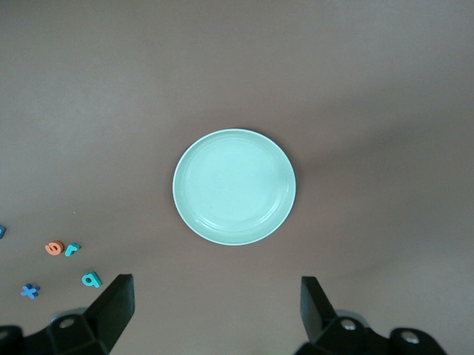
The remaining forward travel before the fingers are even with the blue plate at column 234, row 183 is 32.1 cm.
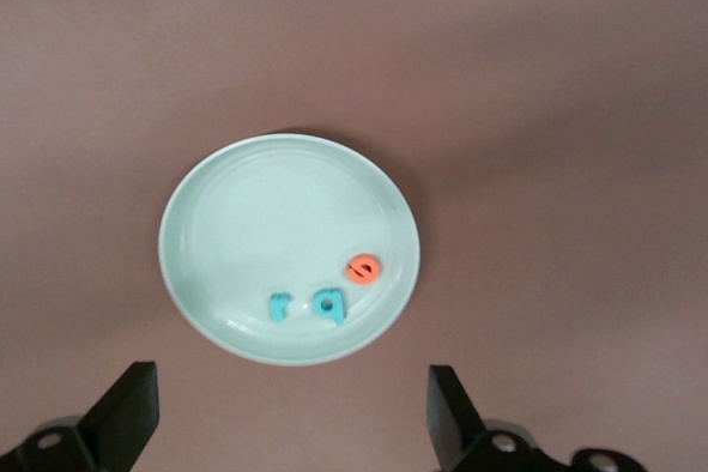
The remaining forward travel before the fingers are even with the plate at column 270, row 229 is 20.9 cm.
